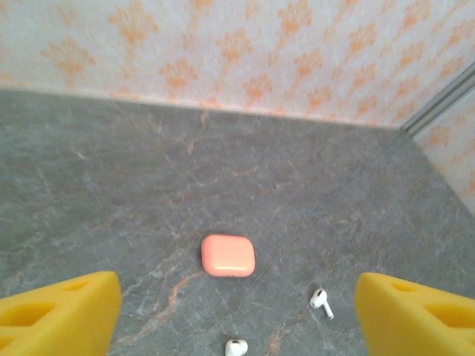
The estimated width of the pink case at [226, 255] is 5.8 cm.
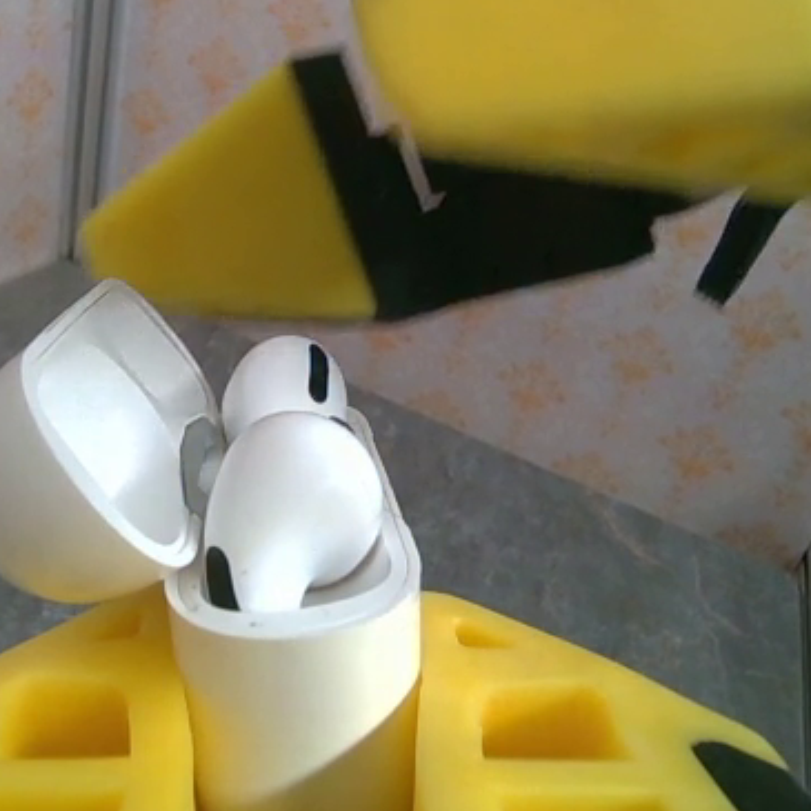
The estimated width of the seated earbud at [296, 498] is 1.4 cm.
